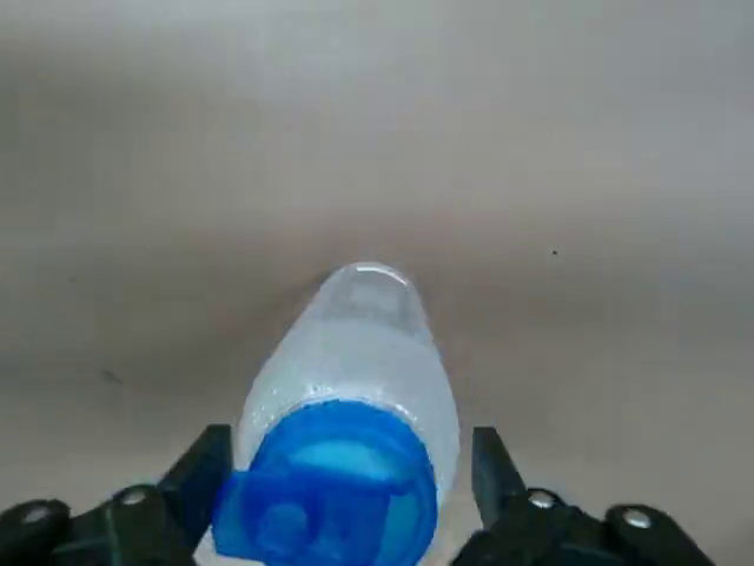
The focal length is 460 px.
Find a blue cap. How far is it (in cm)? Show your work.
Position in the image: (336, 489)
Endpoints: (226, 483), (434, 483)
Size in pixels = 434 - 226 = 208 px
True size: about 5.9 cm
Depth = focal length * true size / size in pixels = 460 * 5.9 / 208 = 13.0 cm
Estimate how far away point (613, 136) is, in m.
0.337
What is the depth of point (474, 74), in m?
0.332
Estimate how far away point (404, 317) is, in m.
0.258
